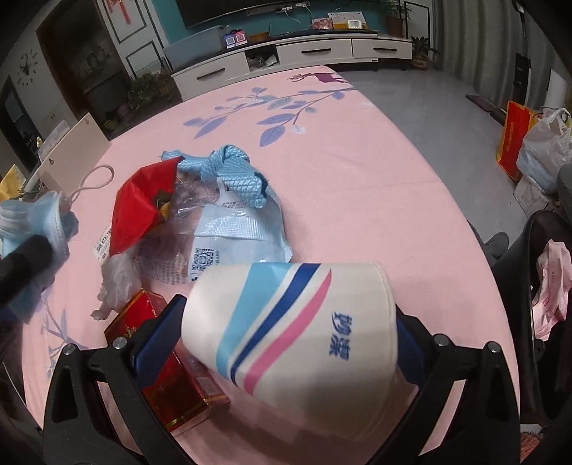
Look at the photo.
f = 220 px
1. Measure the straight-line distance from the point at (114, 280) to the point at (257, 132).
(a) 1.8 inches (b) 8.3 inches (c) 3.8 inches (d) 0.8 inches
b
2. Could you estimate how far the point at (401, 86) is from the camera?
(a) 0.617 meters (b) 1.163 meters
b
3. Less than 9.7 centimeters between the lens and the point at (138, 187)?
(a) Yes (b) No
b
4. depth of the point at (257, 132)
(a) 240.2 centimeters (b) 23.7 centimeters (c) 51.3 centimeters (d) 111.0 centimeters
b
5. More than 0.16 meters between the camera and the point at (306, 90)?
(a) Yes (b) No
a
